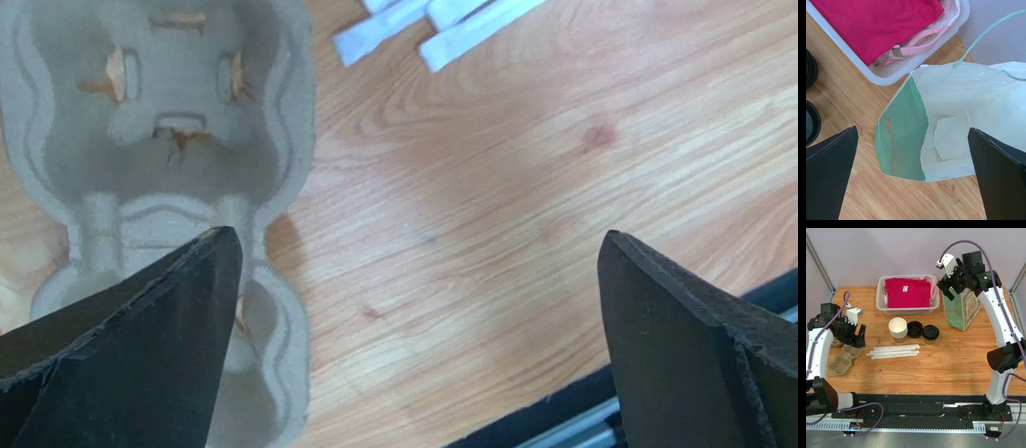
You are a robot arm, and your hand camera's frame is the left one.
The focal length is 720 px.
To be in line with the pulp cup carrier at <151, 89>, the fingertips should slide 109 millimetres left.
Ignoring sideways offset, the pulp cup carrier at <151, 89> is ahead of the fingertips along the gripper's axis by 123 millimetres.
